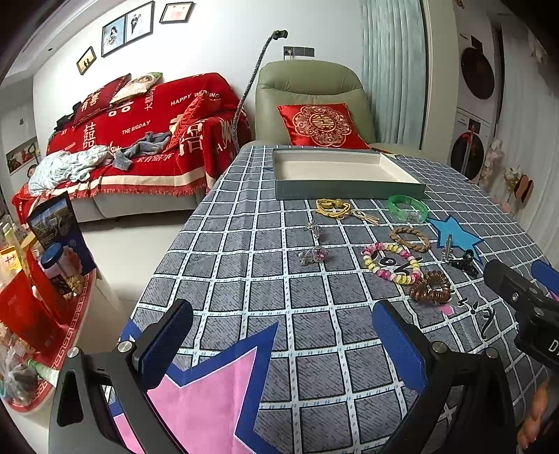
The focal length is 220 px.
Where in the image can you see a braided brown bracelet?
[411,238]

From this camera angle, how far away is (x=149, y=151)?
1022 millimetres

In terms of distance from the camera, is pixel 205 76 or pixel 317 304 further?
pixel 205 76

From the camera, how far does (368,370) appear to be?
5.29 inches

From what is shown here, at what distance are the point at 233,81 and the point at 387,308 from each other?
76.42 inches

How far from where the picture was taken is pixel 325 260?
0.237 meters

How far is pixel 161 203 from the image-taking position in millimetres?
1105

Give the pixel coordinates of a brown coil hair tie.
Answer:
[430,286]

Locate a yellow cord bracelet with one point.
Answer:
[332,208]

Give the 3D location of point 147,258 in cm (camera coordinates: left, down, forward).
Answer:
(75.8, 11.3, 103.9)

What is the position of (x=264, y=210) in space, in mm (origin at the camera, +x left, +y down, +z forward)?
(27, -44, 328)

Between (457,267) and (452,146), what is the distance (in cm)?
176.8

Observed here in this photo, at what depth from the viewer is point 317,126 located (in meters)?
0.989

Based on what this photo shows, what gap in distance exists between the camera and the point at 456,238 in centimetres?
26.4

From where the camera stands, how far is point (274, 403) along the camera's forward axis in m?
0.120

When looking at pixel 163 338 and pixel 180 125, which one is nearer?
pixel 163 338

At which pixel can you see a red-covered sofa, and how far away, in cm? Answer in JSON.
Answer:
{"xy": [135, 116], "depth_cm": 125.9}

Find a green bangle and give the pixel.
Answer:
(408,208)

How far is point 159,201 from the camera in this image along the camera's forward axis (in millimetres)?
1096

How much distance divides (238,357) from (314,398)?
6.7 cm

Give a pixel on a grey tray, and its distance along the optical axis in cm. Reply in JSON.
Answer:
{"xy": [349, 190], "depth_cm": 34.1}

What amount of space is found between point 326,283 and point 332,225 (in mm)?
104

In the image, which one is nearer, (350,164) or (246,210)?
(246,210)
